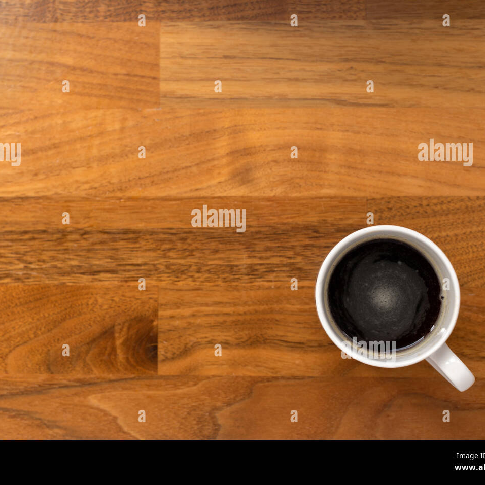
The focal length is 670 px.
### I'd like the distance from the camera to the black coffee. Answer in cm. Roughly is fine. Say it as you would aloud.
Forty-four centimetres

### distance from camera to the mug rim? Answer in cm. Roughly is fine. Say it as you would aloud.
Forty-one centimetres

### I'd like the distance from the camera to the white coffee mug. Answer in cm. Roughly is fine. Say it as you would aloud.
Forty-two centimetres

### Estimate the real-world distance between the mug handle at (451, 368) and the white coffee mug at (425, 344). Answer in cm. Roughly is fine. Say it as you would aloud.
Three centimetres

### The mug handle — depth? Answer in cm. Roughly is fine. Say it as you would aloud.
Forty centimetres

